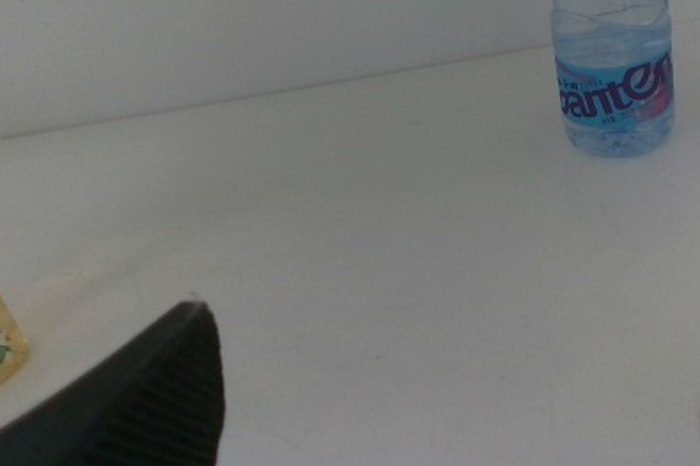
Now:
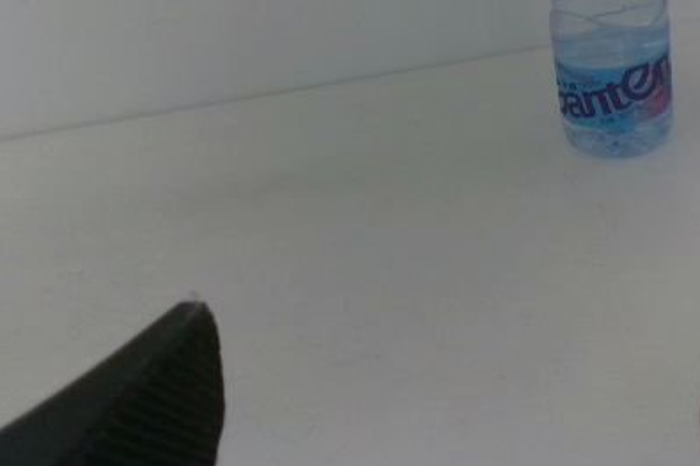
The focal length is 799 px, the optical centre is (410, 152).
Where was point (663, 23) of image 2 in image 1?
[665, 23]
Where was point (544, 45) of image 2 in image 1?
[545, 44]
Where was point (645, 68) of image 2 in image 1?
[647, 67]
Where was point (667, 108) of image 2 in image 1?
[668, 108]
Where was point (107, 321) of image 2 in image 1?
[106, 321]
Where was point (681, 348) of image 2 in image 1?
[682, 348]
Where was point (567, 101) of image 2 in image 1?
[569, 101]
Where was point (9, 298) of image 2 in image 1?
[9, 298]
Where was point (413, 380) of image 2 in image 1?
[414, 380]
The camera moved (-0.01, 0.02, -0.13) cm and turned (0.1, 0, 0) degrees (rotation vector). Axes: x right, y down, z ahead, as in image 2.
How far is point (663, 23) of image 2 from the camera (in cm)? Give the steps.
Match in image 1: (665, 23)
Lens distortion: small
Corrected for the turn = (665, 23) rotated by (-0.1, 0, 0) degrees = (665, 24)
Shift in x = 665 - 663 = 2 px, too small to triangulate
Depth by eye ≈ 44.3 cm
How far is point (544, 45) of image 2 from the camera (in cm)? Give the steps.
Match in image 1: (545, 44)
Lens distortion: small
Corrected for the turn = (545, 44) rotated by (-0.1, 0, 0) degrees = (545, 45)
Shift in x = 545 - 544 = 1 px, too small to triangulate
Depth by eye ≈ 62.4 cm
